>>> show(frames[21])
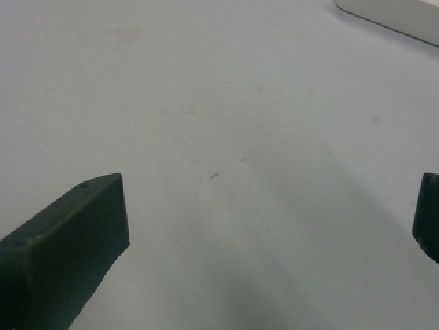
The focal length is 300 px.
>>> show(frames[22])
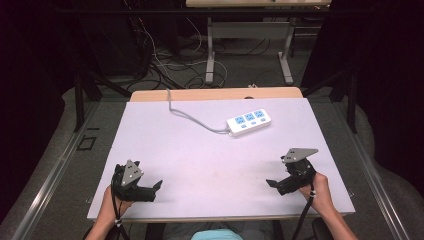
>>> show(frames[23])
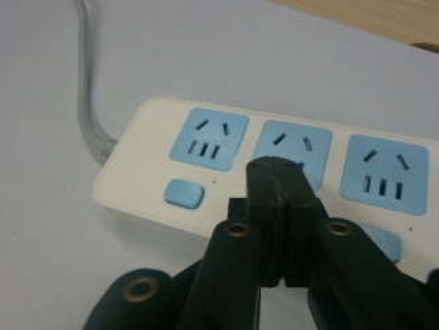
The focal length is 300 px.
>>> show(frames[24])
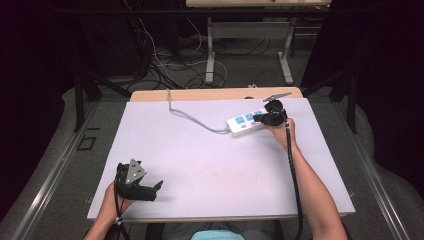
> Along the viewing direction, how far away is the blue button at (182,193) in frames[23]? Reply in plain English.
That's 13.9 centimeters.
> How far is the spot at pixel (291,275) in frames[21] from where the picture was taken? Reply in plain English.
It's 14.6 centimeters away.
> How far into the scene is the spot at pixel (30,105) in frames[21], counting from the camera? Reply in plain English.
It's roughly 20.3 centimeters from the lens.
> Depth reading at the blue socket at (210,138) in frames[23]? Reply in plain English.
The blue socket at (210,138) in frames[23] sits about 15.3 centimeters away.
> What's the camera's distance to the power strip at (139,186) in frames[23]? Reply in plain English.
14.9 centimeters, roughly.
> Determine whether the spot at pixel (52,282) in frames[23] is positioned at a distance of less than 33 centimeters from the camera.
yes
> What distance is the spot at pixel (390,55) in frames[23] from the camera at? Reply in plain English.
The spot at pixel (390,55) in frames[23] sits about 19.5 centimeters away.
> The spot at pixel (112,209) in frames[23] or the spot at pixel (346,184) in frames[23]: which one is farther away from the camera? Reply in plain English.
The farther one is the spot at pixel (112,209) in frames[23].
